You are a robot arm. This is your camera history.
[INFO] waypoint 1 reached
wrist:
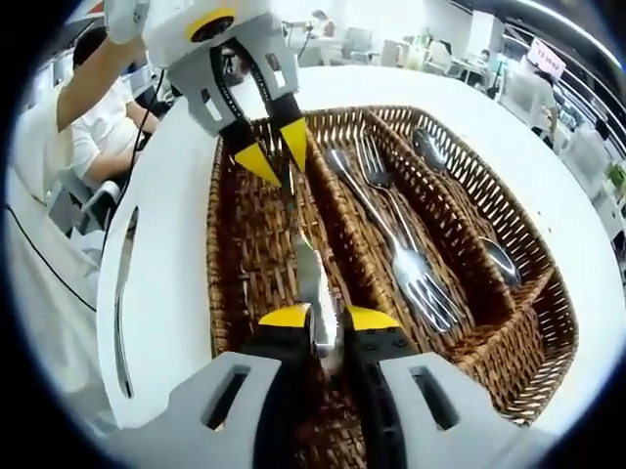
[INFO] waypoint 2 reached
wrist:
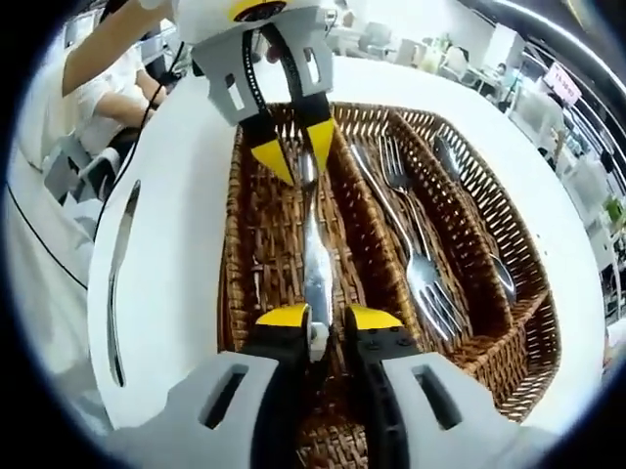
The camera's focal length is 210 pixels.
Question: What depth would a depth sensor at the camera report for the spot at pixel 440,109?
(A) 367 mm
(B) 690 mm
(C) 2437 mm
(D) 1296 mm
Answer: A

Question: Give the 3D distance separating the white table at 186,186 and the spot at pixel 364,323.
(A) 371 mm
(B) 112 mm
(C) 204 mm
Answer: C

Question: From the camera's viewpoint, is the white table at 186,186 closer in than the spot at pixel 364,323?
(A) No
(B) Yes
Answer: A

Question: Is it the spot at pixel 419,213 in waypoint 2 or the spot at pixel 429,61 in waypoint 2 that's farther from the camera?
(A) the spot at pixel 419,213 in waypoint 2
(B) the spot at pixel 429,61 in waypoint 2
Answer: B

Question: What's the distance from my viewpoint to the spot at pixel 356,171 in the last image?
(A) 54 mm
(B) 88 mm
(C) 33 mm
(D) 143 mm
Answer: D

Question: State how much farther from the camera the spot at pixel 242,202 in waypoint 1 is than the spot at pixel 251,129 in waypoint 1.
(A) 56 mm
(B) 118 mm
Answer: A

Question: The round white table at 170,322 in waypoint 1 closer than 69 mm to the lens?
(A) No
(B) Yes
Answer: A

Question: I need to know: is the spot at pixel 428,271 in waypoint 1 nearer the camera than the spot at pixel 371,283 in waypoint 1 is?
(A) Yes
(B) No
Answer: B

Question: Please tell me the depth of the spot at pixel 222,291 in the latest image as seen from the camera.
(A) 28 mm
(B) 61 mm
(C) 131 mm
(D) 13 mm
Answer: C

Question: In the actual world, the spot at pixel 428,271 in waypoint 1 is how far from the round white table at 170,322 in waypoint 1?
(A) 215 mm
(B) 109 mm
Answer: A

